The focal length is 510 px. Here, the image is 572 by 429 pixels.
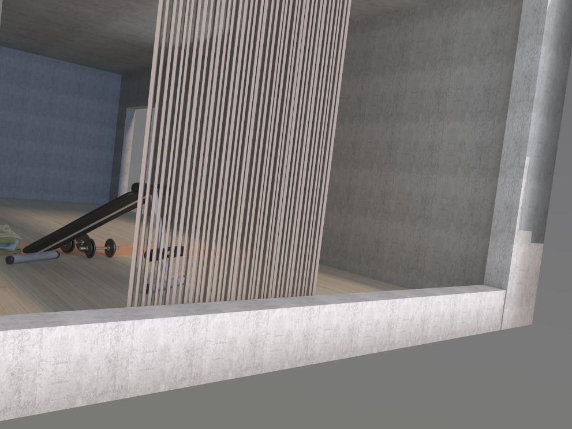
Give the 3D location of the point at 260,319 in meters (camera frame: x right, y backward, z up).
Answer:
(-0.12, -2.40, -0.49)

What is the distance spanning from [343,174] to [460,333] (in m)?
2.58

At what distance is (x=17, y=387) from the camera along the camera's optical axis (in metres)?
1.75

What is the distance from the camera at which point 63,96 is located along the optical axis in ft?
33.4

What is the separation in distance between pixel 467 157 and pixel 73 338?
3731 mm

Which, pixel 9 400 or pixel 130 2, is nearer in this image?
pixel 9 400

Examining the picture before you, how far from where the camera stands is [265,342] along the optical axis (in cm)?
243

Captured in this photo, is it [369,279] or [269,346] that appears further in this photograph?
[369,279]

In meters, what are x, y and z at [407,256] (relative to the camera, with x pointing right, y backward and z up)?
(1.19, -4.99, -0.41)

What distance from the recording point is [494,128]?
438 centimetres

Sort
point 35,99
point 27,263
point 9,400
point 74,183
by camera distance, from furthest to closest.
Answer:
point 74,183
point 35,99
point 27,263
point 9,400

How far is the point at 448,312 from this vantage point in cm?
342

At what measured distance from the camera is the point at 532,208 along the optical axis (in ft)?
13.1

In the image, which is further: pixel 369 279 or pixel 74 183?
pixel 74 183

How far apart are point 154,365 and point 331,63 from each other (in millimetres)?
1764

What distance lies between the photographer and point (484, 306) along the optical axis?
372 centimetres

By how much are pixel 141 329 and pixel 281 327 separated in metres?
0.72

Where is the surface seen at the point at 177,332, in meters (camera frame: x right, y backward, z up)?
(-0.45, -2.12, -0.49)

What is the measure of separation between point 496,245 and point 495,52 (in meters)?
1.71

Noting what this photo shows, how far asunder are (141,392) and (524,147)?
322 cm

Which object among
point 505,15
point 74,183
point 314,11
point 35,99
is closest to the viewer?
point 314,11

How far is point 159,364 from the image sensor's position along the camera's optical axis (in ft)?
6.84

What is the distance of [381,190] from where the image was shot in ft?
17.3
